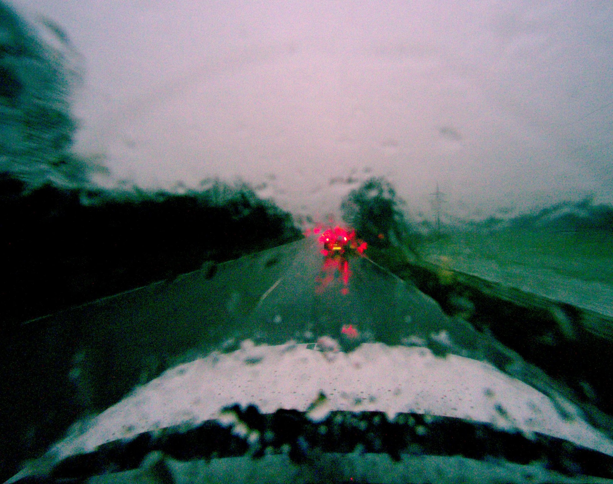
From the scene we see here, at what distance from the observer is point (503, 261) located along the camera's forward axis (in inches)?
1429

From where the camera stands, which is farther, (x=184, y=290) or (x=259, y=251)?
(x=259, y=251)

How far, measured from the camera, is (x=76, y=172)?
13895 mm

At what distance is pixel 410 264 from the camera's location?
13.8 m

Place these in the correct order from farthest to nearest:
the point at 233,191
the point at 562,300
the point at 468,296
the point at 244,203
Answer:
the point at 244,203, the point at 233,191, the point at 562,300, the point at 468,296

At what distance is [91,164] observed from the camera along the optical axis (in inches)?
546

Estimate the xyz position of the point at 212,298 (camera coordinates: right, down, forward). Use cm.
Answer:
(-221, 133, 731)

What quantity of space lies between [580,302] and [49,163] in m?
26.9

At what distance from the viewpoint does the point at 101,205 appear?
15396 mm

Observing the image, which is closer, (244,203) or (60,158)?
(60,158)

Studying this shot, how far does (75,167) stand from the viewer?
44.3 feet

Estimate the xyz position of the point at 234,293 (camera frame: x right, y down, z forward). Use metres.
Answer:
(-1.82, 1.31, 7.84)

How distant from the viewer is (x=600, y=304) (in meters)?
15.4

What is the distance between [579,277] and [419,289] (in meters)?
25.6

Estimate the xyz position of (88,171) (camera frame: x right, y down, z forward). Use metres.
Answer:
(-9.69, -3.14, 13.94)

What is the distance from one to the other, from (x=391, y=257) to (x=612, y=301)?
42.9ft

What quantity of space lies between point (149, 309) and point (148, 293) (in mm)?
1981

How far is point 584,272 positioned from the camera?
25.2 metres

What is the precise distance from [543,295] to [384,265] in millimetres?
11324

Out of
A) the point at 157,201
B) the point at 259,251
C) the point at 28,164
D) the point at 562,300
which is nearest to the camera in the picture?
the point at 28,164

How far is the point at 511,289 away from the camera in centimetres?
1878

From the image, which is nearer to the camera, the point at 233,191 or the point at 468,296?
the point at 468,296

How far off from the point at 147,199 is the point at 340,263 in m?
13.0
